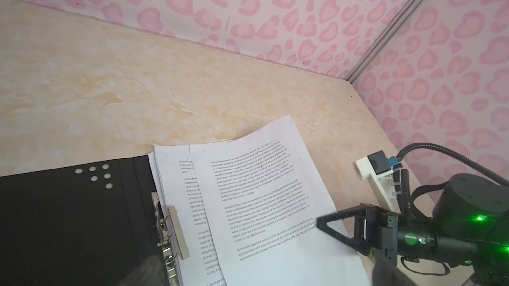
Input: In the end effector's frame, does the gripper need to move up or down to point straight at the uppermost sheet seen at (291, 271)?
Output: down
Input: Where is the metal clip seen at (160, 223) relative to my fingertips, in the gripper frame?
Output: 14.0 centimeters left / 13.8 centimeters down / 16.3 centimeters forward
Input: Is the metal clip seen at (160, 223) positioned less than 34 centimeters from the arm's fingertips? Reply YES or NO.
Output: YES
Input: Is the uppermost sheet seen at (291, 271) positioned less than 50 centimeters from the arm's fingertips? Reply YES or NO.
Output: YES
